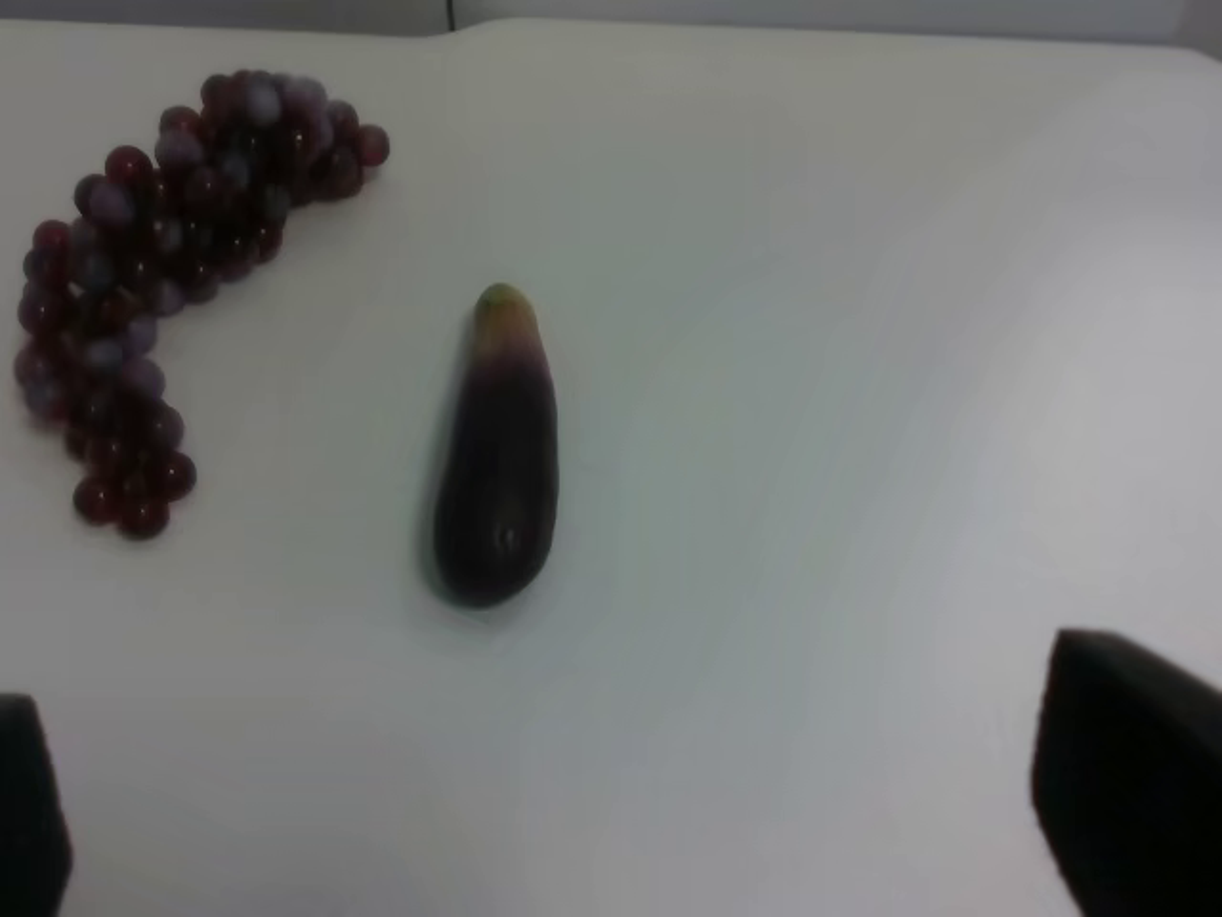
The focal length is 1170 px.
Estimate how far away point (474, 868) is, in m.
0.37
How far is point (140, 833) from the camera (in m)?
0.38
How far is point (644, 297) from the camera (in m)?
0.52
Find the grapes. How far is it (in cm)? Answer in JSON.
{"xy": [163, 268], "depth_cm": 47.9}
